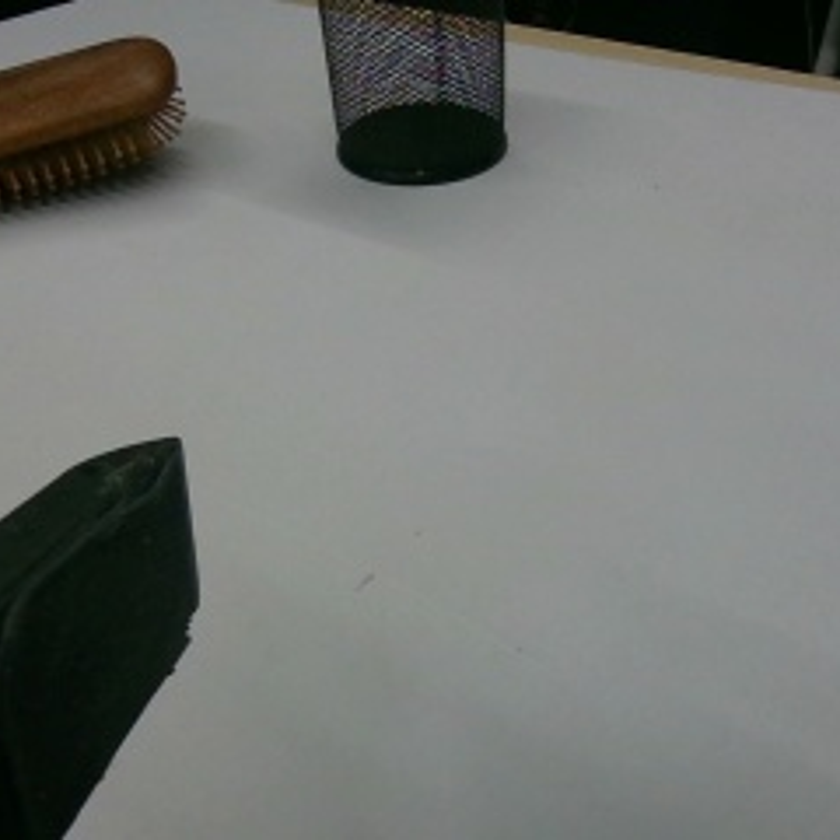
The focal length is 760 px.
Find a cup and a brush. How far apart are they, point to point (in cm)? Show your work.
Cup: pixel (414, 85), depth ~ 31.5 cm
Brush: pixel (29, 106), depth ~ 31.9 cm
Offset across the image ~ 16.3 cm
Depth offset = 31.9 - 31.5 = 0.4 cm
Straight-line distance = sqrt(offset across the image**2 + depth offset**2) = sqrt(16.3**2 + 0.4**2) = 16.3 cm
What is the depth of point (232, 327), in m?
0.269
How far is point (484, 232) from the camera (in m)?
0.312
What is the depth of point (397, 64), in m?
0.309
